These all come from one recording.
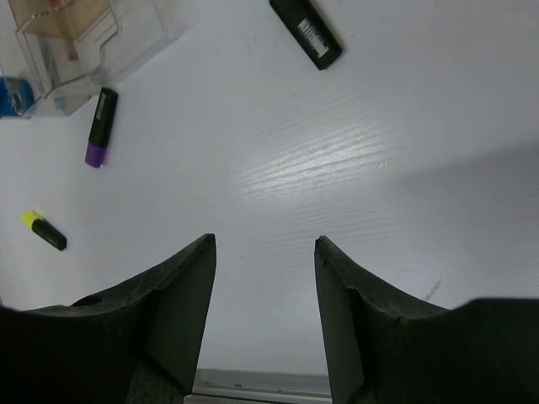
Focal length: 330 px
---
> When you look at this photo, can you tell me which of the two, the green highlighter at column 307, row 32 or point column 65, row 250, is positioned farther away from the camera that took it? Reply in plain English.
Point column 65, row 250.
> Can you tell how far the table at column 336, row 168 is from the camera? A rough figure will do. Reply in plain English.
Roughly 11 in from the viewpoint.
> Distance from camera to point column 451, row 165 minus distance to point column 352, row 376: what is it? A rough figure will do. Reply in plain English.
Point column 451, row 165 is farther by 7 in.
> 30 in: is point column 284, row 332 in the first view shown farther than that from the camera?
no
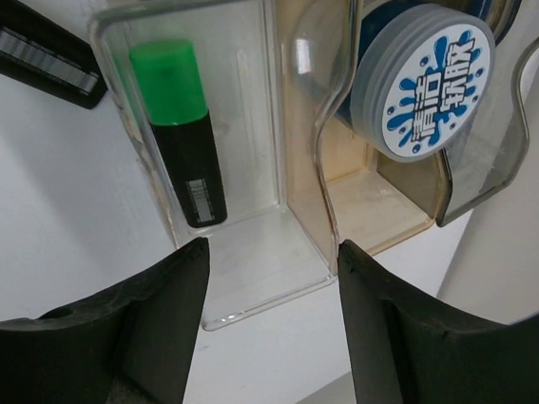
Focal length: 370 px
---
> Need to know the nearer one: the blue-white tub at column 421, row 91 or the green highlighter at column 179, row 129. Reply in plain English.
That would be the blue-white tub.
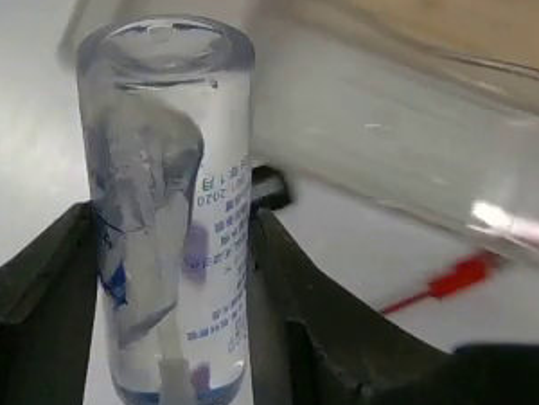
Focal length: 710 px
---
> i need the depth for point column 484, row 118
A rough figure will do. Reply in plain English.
About 15 in from the camera.
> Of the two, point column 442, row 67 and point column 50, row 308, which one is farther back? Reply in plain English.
It would be point column 442, row 67.
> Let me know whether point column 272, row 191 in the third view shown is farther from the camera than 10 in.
yes
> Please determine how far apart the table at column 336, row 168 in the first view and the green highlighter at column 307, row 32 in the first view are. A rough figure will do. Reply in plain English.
It comes to 4 in.
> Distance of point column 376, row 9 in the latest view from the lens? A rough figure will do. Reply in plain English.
Looks like 15 in.
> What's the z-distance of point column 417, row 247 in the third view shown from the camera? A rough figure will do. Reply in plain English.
Its depth is about 15 in.
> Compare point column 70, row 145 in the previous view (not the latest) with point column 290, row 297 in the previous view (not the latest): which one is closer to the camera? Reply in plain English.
Point column 70, row 145 in the previous view (not the latest) is closer.
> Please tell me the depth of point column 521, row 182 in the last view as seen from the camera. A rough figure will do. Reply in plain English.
That's 15 in.
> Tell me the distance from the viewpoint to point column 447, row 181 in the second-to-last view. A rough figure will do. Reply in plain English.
Roughly 8 in.
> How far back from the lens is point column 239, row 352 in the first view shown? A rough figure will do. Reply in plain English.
The depth is 15 in.
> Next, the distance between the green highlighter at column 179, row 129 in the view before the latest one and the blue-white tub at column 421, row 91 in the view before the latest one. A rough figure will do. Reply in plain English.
About 4 in.
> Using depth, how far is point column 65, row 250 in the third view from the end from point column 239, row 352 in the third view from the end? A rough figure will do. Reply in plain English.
Roughly 14 in in a straight line.
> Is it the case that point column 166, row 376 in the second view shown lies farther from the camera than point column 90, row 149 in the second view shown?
no
